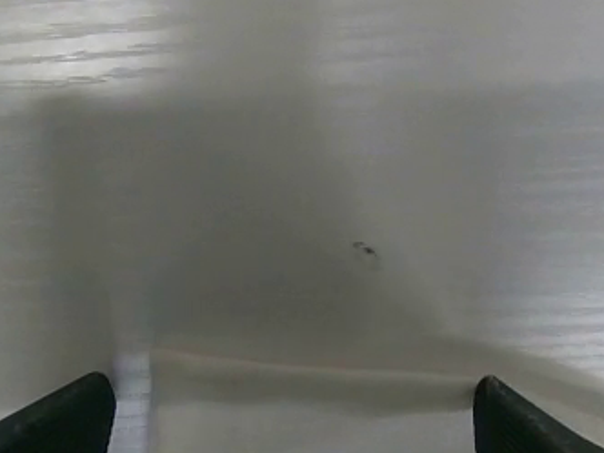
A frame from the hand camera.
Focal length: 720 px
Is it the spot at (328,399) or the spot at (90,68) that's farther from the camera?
the spot at (328,399)
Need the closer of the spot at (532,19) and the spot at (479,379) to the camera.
the spot at (532,19)
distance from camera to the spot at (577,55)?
5.4 inches
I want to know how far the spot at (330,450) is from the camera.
6.2 inches
